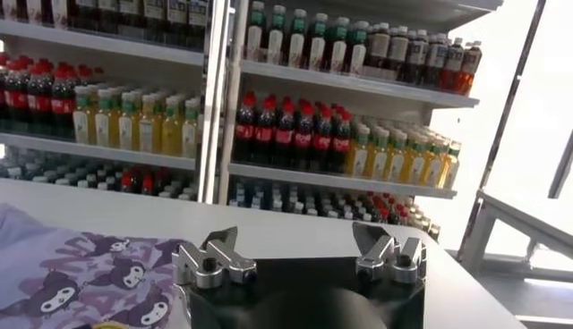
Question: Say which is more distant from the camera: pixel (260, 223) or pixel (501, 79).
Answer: pixel (501, 79)

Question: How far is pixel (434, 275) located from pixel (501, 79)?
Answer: approx. 1.477 metres

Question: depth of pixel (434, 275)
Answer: approx. 0.432 metres

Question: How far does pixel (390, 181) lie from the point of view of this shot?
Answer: approx. 1.124 metres

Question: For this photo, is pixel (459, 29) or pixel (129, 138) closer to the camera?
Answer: pixel (129, 138)

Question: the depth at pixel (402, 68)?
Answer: approx. 1.082 metres

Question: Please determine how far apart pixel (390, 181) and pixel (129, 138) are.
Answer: approx. 0.958 metres

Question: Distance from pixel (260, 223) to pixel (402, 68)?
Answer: approx. 0.867 metres

